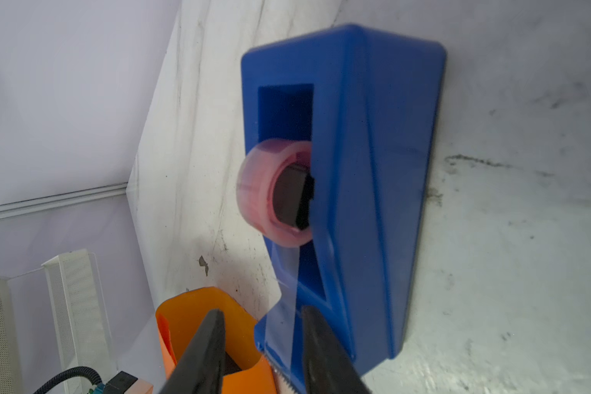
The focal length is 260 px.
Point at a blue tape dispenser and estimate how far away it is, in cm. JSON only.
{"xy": [374, 149], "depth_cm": 8.8}
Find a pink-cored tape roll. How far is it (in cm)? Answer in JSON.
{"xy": [275, 196], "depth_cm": 10.1}
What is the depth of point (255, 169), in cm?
10.2
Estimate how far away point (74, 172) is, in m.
0.66
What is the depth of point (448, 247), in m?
0.12
